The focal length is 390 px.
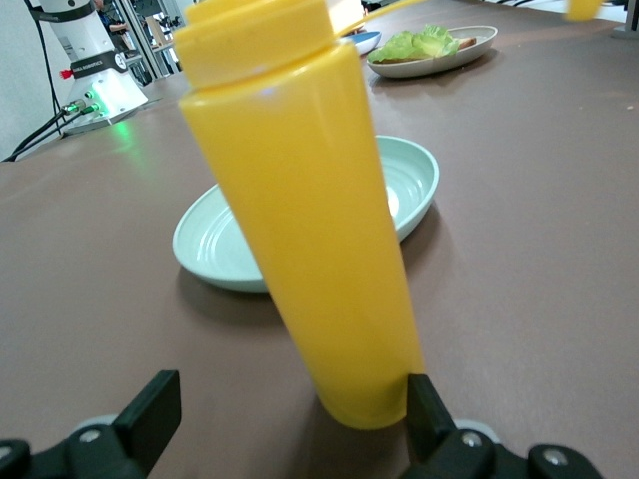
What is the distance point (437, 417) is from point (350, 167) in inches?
3.12

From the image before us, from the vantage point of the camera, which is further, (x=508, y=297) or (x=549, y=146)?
(x=549, y=146)

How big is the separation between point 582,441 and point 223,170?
0.483 feet

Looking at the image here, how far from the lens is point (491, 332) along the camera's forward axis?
0.177 m

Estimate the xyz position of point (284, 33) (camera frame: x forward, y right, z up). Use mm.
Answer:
(78, -7, 42)

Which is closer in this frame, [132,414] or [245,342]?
[132,414]

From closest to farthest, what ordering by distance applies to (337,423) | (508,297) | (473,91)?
(337,423)
(508,297)
(473,91)

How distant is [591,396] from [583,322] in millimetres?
37

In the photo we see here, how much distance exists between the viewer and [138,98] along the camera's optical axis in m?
1.039

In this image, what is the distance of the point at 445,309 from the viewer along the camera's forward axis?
195 millimetres

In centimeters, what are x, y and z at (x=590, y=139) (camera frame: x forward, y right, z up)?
(29.3, 20.8, 7.7)

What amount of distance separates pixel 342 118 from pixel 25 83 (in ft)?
4.787

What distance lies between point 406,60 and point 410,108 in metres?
0.158

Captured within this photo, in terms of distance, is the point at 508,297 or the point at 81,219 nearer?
the point at 508,297

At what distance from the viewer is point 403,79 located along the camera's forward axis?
1.908 ft

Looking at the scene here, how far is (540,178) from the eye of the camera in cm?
26.8

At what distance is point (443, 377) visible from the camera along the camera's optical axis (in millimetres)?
165

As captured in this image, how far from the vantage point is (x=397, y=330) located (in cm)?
12.6

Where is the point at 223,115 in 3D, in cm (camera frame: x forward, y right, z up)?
(8.3, -2.0, 2.6)

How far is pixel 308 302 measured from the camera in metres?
0.110

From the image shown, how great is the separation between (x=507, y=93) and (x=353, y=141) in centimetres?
40.8

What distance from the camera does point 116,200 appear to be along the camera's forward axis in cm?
47.8

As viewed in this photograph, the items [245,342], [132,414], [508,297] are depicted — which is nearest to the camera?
[132,414]
